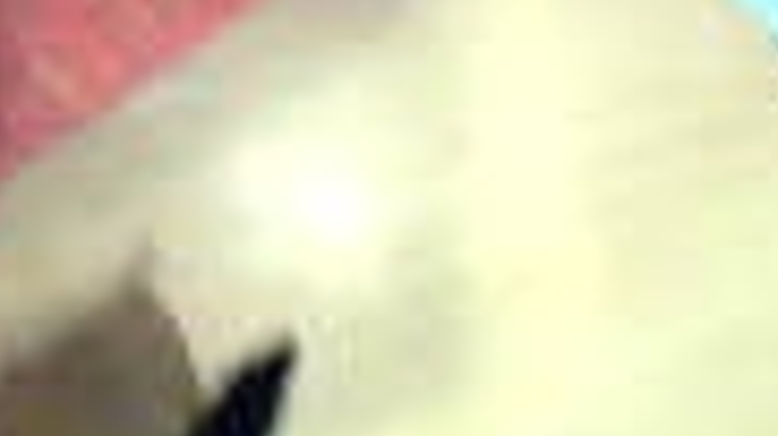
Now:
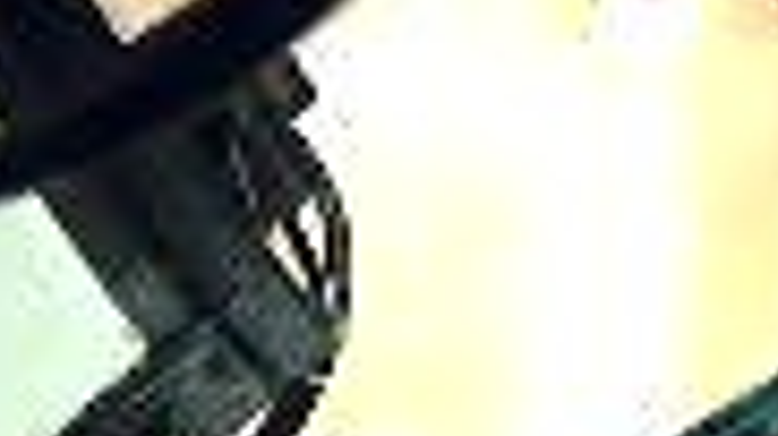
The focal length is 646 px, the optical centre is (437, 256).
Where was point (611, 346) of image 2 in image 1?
out of view
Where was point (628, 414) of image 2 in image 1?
out of view
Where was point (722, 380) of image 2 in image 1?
out of view
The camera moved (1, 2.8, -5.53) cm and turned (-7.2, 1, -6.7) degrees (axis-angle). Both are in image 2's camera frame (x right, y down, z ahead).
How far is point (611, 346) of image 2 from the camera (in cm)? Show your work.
Same point in image 1: out of view, so can't triangulate
Depth: about 21.7 cm
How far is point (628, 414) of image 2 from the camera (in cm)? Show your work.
Same point in image 1: out of view, so can't triangulate
Depth: about 23.5 cm
